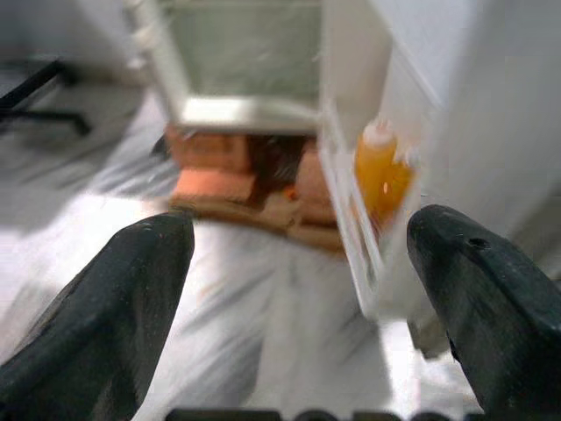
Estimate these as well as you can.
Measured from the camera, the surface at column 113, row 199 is 99.1 cm away.
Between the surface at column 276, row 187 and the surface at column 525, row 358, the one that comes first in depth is the surface at column 525, row 358.
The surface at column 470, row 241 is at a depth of 7.6 cm.
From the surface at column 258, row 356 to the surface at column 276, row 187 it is 42.5 cm.
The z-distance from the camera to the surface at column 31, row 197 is 102.1 cm.
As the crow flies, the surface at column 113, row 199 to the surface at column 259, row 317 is 54.4 cm.
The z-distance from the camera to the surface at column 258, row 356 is 72.4 cm.
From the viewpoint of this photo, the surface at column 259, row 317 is 77.4 cm away.
